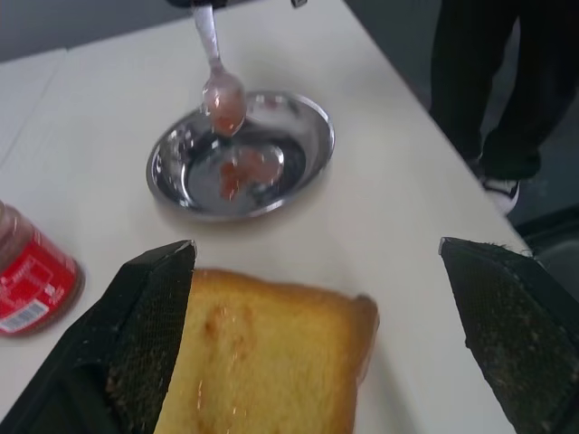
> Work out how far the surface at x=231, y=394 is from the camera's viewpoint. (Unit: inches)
6 inches
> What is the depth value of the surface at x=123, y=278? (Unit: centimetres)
7 centimetres
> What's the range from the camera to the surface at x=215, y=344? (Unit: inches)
6 inches
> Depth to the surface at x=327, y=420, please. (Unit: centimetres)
14 centimetres
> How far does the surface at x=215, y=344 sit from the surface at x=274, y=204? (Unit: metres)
0.09 metres
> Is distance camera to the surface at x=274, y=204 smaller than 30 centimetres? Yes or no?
yes
